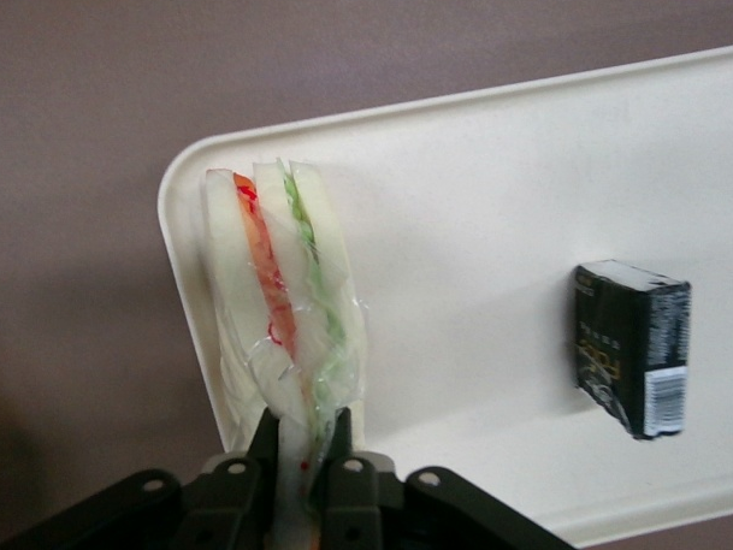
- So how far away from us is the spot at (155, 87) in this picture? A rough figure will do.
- 0.21 meters.
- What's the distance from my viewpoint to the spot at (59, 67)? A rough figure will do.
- 0.21 meters.
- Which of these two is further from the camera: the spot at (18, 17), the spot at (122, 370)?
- The spot at (122, 370).
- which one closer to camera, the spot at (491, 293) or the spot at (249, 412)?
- The spot at (249, 412).
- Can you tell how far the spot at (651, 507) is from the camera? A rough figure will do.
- 0.29 meters.
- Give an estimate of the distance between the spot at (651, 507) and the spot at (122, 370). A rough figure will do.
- 0.33 meters.
